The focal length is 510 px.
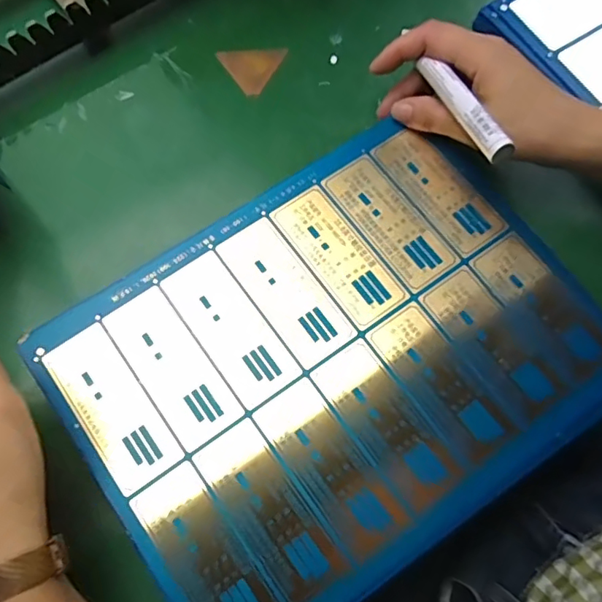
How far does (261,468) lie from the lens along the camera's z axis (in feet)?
0.93

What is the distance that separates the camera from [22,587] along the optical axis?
0.22 meters

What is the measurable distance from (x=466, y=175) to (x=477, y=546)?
0.28 metres

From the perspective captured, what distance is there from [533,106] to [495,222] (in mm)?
69

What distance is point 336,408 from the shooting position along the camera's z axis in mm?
294

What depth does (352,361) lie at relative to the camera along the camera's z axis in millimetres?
304

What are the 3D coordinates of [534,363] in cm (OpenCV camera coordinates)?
(14.0, 3.8, 30.5)

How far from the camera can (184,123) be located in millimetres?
399

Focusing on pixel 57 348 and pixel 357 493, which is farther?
pixel 57 348

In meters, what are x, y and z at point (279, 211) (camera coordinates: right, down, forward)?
(-0.014, -0.057, 0.342)

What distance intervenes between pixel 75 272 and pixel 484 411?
0.29 m

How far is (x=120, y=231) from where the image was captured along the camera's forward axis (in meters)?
0.38

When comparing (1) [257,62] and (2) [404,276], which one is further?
(1) [257,62]

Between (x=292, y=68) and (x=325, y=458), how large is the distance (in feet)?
0.97

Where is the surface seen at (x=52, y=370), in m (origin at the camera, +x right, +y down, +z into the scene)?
(-0.149, 0.042, 0.304)

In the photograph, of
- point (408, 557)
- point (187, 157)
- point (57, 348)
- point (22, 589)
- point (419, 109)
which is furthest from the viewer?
point (187, 157)

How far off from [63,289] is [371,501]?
257 mm

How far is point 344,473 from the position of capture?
282mm

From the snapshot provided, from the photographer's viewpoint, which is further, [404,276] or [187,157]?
[187,157]

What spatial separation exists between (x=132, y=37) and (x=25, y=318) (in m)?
0.24

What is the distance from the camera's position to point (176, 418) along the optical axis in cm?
29.4

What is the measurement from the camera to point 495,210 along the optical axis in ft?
1.12

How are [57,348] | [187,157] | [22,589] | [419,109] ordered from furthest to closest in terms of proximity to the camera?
[187,157], [419,109], [57,348], [22,589]
